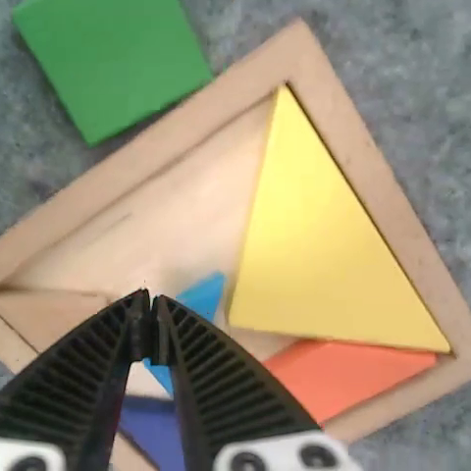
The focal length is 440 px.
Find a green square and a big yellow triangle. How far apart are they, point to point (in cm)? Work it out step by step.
Green square: pixel (112, 59), depth ~ 10.8 cm
Big yellow triangle: pixel (323, 255), depth ~ 12.4 cm
Offset across the image ~ 7.4 cm
Depth offset = 12.4 - 10.8 = 1.6 cm
Distance = sqrt(offset across the image**2 + depth offset**2) = sqrt(7.4**2 + 1.6**2) = 7.6 cm
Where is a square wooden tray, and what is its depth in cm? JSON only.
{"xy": [108, 187], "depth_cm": 12.1}
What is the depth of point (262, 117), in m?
0.118
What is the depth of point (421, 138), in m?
0.123
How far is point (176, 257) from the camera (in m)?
0.130
